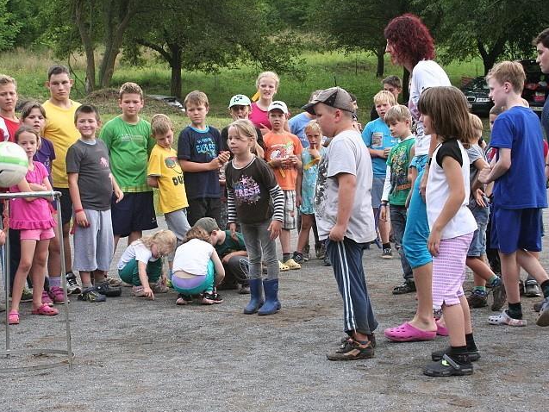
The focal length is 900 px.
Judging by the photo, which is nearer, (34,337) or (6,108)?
(34,337)

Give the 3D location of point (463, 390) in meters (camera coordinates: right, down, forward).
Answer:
(1.11, 1.09, 5.31)

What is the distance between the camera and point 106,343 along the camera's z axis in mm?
6920

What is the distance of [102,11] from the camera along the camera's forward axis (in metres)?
42.6

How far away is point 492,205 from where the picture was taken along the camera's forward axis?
26.5 ft

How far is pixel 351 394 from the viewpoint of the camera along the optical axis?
209 inches

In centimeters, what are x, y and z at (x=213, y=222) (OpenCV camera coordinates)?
(-61, 17, 893)

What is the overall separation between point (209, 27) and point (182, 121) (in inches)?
710

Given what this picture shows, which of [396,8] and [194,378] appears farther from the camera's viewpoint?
[396,8]

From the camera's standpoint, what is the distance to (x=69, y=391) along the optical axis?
18.0 feet

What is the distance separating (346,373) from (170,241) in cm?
359

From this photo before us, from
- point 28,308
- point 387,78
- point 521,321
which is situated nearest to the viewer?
point 521,321

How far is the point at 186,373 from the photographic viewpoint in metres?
5.87

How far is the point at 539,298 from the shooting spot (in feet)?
26.8

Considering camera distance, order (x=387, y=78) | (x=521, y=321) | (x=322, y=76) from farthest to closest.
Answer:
(x=322, y=76), (x=387, y=78), (x=521, y=321)

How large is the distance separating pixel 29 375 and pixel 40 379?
19cm

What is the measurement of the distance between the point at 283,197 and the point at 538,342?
2.57 metres

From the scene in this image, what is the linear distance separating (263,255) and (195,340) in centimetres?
135

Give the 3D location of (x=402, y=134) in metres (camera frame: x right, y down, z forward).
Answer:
(1.27, -0.71, 8.96)

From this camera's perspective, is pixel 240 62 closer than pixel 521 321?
No

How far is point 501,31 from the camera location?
33.2 metres

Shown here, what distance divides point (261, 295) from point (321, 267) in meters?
2.51

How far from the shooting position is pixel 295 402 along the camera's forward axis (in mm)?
5119
